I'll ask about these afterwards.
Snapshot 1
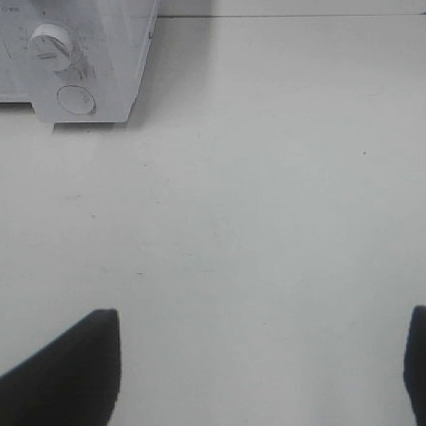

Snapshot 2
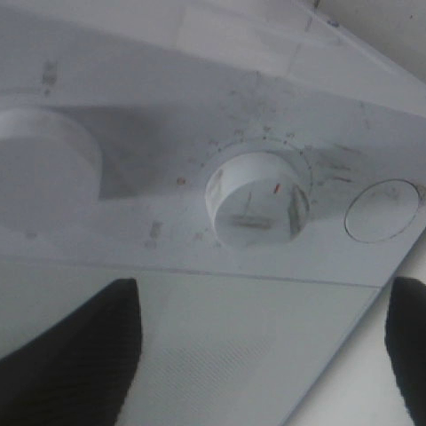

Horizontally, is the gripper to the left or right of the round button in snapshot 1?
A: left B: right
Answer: B
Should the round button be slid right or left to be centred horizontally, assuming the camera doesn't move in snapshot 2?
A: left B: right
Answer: A
